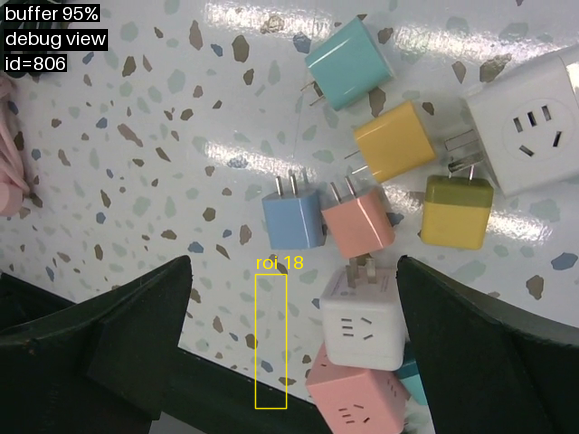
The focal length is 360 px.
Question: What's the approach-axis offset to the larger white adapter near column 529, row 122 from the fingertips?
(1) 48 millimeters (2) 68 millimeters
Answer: 2

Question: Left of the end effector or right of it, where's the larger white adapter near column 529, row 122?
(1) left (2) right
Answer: 2

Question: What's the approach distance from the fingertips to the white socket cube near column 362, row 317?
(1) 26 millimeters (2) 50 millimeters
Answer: 1

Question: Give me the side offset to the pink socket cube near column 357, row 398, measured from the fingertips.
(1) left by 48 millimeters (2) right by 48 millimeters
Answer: 2

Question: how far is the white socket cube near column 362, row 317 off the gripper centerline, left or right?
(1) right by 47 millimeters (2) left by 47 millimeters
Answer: 1

